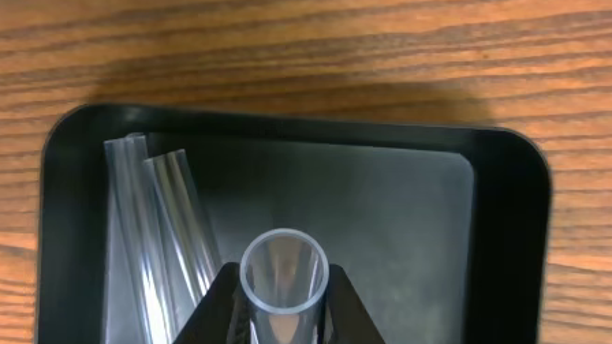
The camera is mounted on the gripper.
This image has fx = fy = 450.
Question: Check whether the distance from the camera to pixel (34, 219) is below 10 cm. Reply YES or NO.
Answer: NO

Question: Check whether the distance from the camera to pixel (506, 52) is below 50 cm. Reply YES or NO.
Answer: YES

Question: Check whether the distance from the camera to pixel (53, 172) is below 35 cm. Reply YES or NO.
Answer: YES

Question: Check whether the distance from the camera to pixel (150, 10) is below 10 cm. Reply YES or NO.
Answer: NO

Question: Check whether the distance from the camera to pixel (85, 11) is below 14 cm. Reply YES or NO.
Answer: NO

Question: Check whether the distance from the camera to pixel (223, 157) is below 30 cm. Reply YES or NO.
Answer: YES

